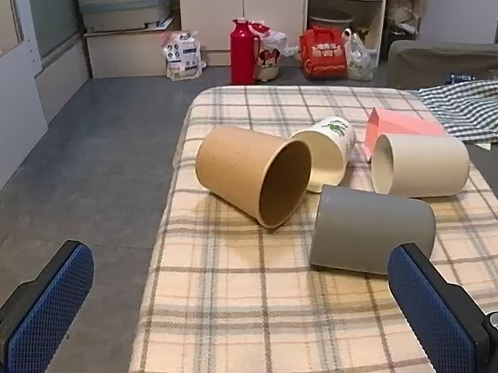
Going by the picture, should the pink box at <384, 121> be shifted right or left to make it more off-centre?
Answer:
right
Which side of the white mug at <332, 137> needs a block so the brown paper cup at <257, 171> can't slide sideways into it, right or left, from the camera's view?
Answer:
left
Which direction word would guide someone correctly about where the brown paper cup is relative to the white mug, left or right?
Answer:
left
